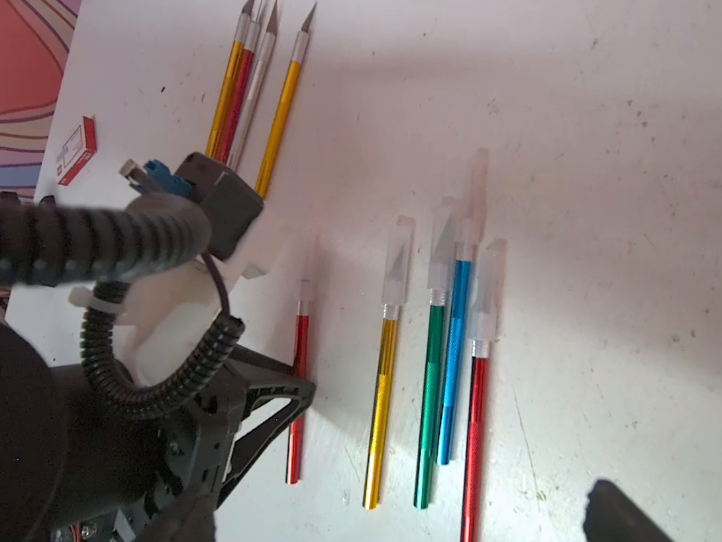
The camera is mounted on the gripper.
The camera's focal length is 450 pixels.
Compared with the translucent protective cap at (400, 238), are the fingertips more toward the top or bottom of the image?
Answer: Bottom.
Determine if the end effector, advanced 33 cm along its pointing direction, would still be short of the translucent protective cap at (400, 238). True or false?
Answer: False.
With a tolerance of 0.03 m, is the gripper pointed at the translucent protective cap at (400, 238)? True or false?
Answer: True.
